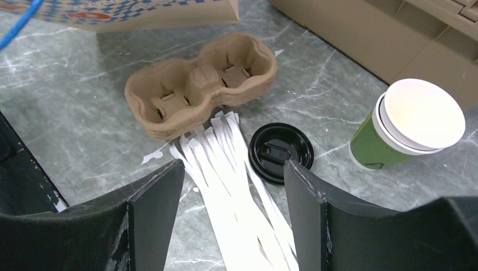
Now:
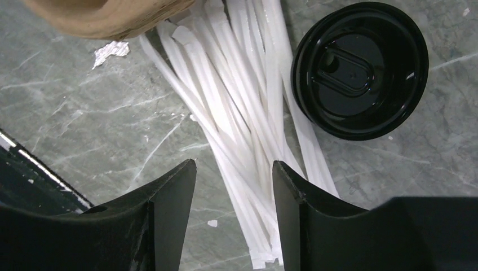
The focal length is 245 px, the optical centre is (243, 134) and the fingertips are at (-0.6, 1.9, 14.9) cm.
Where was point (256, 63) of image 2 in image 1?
[231, 157]
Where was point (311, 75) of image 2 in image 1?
[258, 154]
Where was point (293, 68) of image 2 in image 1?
[249, 153]
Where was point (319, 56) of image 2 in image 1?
[260, 146]
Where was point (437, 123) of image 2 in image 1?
[339, 183]
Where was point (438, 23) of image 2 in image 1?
[316, 135]
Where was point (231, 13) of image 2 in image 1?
[217, 135]
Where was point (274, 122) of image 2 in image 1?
[244, 188]
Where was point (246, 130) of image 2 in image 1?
[228, 194]
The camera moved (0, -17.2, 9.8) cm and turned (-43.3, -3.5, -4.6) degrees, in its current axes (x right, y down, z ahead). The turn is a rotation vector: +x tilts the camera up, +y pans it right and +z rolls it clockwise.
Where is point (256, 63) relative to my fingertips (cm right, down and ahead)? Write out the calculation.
In image 1: (231, 157)
Lens distortion: small
Without the rotation = (231, 157) rotated by (43.3, 3.5, 4.6) degrees = (253, -57)
Shift in y = -57 - 63 = -120 px
Pixels from centre = -57 - 134 = -191 px
Depth = (focal length * move down - pixels from centre * move ahead) / shift = (245 * (-17.2) - (-191) * 9.8) / (-120) = (-4214 - (-1871.8)) / (-120) = -2342.2 / (-120) = 19.5 cm
Right of the camera = (x - centre x) * depth / focal length = (256 - 243) * 19.5 / 245 = 1.0 cm
Down from the camera = (y - centre y) * depth / focal length = (63 - 134) * 19.5 / 245 = -5.7 cm
Offset = (right, down, depth) - fingertips = (1.0, -5.7, 19.5) - (-0.6, 1.9, 14.9) = (1.6, -7.6, 4.6) cm
Would closing now pinch that exact spot? no
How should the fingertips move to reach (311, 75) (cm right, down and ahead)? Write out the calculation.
In image 1: (258, 154)
Lens distortion: small
Without the rotation = (258, 154) rotated by (43.3, 3.5, 4.6) degrees = (287, -60)
Shift in y = -60 - 75 = -135 px
Pixels from centre = -60 - 134 = -194 px
Depth = (focal length * move down - pixels from centre * move ahead) / shift = (245 * (-17.2) - (-194) * 9.8) / (-135) = (-4214 - (-1901.2)) / (-135) = -2312.8 / (-135) = 17.1 cm
Right of the camera = (x - centre x) * depth / focal length = (311 - 243) * 17.1 / 245 = 4.7 cm
Down from the camera = (y - centre y) * depth / focal length = (75 - 134) * 17.1 / 245 = -4.1 cm
Offset = (right, down, depth) - fingertips = (4.7, -4.1, 17.1) - (-0.6, 1.9, 14.9) = (5.3, -6.0, 2.2) cm
Would closing now pinch that exact spot? no
